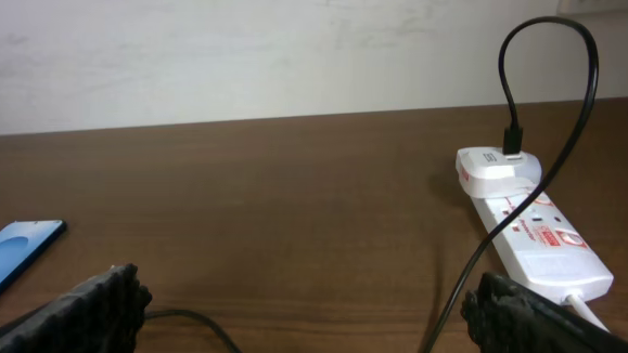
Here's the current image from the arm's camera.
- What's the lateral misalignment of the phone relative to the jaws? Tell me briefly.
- Probably 0.317 m to the left.
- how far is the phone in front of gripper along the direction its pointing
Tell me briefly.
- Estimated 0.214 m.
